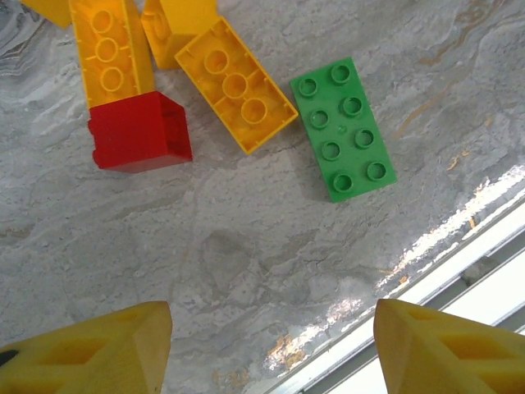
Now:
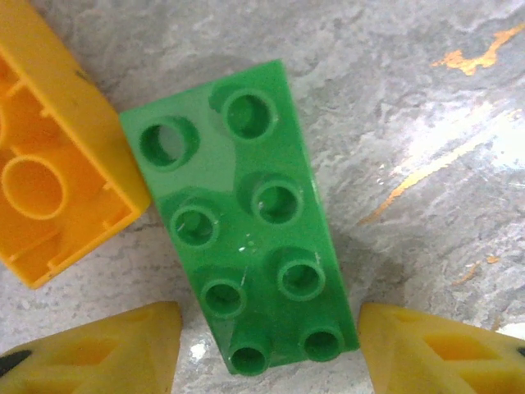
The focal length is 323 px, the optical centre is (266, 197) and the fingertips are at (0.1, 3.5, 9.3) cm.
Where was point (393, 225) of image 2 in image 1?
[408, 138]
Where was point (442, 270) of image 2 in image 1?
[439, 162]
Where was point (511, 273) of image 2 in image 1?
[477, 161]
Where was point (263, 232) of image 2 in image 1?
[347, 123]
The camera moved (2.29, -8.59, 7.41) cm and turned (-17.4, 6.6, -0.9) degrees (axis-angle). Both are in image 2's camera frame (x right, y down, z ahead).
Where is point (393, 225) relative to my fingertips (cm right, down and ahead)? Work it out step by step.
In image 1: (408, 138)
Lens distortion: small
With the camera's turn undone = (408, 138) rotated by (17.4, -6.6, 0.9) degrees = (380, 35)
Parallax in y = 35 − 225 = -190 px
Pixels from centre = 35 − 197 = -162 px
Depth = (focal length × move down − pixels from centre × move ahead) / parallax = (323 × (-8.59) − (-162) × 7.41) / (-190) = (-2774.57 − (-1200.42)) / (-190) = -1574.15 / (-190) = 8.3 cm
Right of the camera = (x − centre x) × depth / focal length = (393 − 266) × 8.3 / 323 = 3.3 cm
Down from the camera = (y − centre y) × depth / focal length = (225 − 197) × 8.3 / 323 = 0.7 cm
Offset = (right, down, depth) − fingertips = (3.3, 0.7, 8.3) − (0.1, 3.5, 9.3) = (3.2, -2.8, -1.0) cm
Between the fingers? no
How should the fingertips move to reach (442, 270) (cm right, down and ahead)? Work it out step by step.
In image 1: (439, 162)
Lens distortion: small
With the camera's turn undone = (439, 162) rotated by (17.4, -6.6, 0.9) degrees = (406, 64)
Parallax in y = 64 − 270 = -206 px
Pixels from centre = 64 − 197 = -133 px
Depth = (focal length × move down − pixels from centre × move ahead) / parallax = (323 × (-8.59) − (-133) × 7.41) / (-206) = (-2774.57 − (-985.53)) / (-206) = -1789.04 / (-206) = 8.7 cm
Right of the camera = (x − centre x) × depth / focal length = (442 − 266) × 8.7 / 323 = 4.7 cm
Down from the camera = (y − centre y) × depth / focal length = (270 − 197) × 8.7 / 323 = 2.0 cm
Offset = (right, down, depth) − fingertips = (4.7, 2.0, 8.7) − (0.1, 3.5, 9.3) = (4.6, -1.5, -0.6) cm
Between the fingers? maybe
